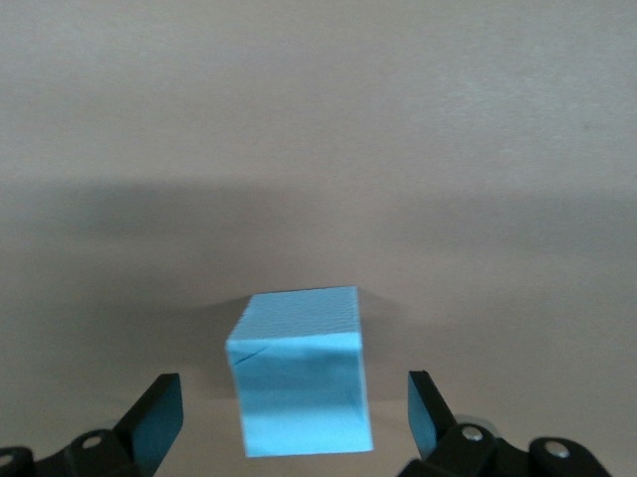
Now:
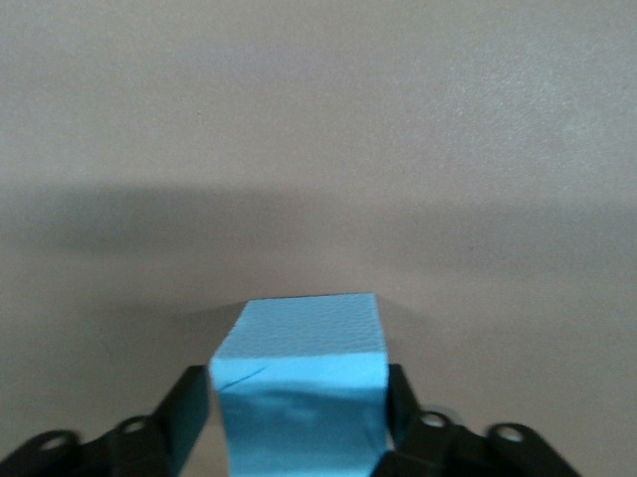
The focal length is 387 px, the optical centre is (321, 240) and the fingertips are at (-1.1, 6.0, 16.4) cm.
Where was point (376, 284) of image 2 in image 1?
[363, 276]
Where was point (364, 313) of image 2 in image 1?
[346, 303]
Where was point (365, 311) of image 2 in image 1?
[347, 301]
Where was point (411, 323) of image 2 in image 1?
[385, 309]
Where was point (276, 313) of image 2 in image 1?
[276, 304]
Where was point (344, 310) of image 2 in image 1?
[331, 301]
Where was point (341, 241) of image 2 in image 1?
[337, 235]
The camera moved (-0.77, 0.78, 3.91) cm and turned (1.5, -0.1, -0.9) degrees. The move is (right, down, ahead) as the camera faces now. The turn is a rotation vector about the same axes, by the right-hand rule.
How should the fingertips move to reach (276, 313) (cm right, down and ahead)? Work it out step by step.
In image 1: (276, 304)
Lens distortion: small
Without the rotation = (276, 304) rotated by (-1.5, 0.1, 0.9) degrees = (275, 314)
Parallax in x = 275 − 276 = -1 px, too small to triangulate
Estimated depth ≈ 16.1 cm
Right of the camera = (x − centre x) × depth ÷ focal length = (276 − 321) × 16.1 ÷ 387 = -1.9 cm
Down from the camera = (y − centre y) × depth ÷ focal length = (313 − 240) × 16.1 ÷ 387 = 3.0 cm
Offset = (right, down, depth) − fingertips = (-1.9, 3.0, 16.1) − (-1.1, 6.0, 16.4) = (-0.8, -3.0, -0.3) cm
Is that point where the fingertips would close? no
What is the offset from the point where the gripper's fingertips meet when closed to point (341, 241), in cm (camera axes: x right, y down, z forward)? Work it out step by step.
In image 1: (337, 235)
Lens distortion: small
Without the rotation = (337, 235) rotated by (-1.5, 0.1, 0.9) degrees = (338, 245)
Parallax in y = 245 − 241 = 4 px, too small to triangulate
Estimated depth ≈ 17.4 cm
Right of the camera = (x − centre x) × depth ÷ focal length = (341 − 321) × 17.4 ÷ 387 = 0.9 cm
Down from the camera = (y − centre y) × depth ÷ focal length = (241 − 240) × 17.4 ÷ 387 = 0.0 cm
Offset = (right, down, depth) − fingertips = (0.9, 0.0, 17.4) − (-1.1, 6.0, 16.4) = (2.0, -6.0, 1.0) cm
Is that point where the fingertips would close? no
